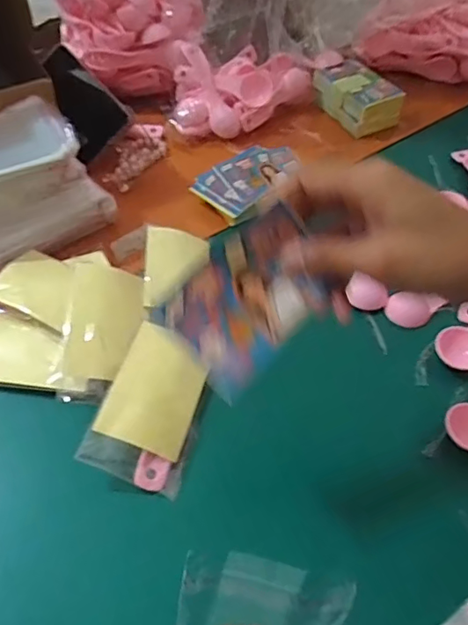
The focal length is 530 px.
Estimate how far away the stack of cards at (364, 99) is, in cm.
63.6
